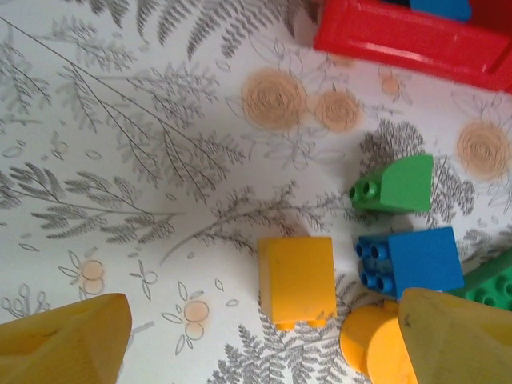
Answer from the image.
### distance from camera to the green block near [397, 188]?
161 mm

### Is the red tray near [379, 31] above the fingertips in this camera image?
Yes

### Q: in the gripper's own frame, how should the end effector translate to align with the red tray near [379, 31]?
Right 62 mm, up 77 mm

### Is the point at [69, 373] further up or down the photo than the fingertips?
Down

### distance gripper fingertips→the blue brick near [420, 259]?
102 mm

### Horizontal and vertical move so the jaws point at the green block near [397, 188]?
Right 70 mm, up 4 mm

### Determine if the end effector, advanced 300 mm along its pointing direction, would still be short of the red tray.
No

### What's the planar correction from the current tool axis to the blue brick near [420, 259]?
Right 80 mm, down 27 mm

